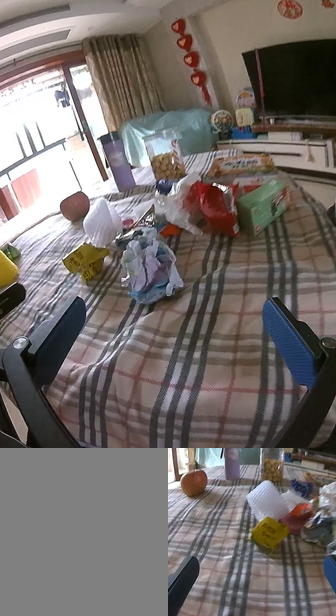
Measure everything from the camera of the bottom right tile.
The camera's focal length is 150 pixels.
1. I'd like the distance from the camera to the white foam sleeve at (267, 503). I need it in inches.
approx. 10.8 in
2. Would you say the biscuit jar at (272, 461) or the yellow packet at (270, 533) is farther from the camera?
the biscuit jar
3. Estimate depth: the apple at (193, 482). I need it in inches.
approx. 16.5 in
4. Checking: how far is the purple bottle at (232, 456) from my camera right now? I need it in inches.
approx. 21.0 in
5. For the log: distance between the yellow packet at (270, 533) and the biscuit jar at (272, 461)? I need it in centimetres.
approx. 38.1 cm
